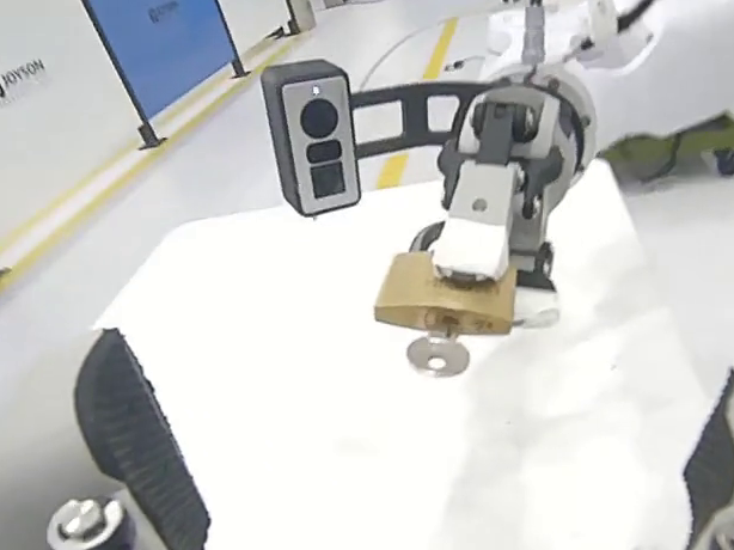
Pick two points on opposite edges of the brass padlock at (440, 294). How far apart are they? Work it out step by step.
Real span ≈ 4.4 cm
Edges: (383, 283), (513, 309)
Apparent span = √((513 - 383)² + (309 - 283)²) = 133 px
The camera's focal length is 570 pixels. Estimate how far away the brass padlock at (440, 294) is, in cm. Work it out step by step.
Distance = focal length · real span / apparent span = 570 · 4.4 / 133 = 18.9 cm
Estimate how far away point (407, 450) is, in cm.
41.1
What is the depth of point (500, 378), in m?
0.45
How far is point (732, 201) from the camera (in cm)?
174.4
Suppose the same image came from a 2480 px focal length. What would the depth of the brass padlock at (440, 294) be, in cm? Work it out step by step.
Distance = focal length · real span / apparent span = 2480 · 4.4 / 133 = 82.0 cm
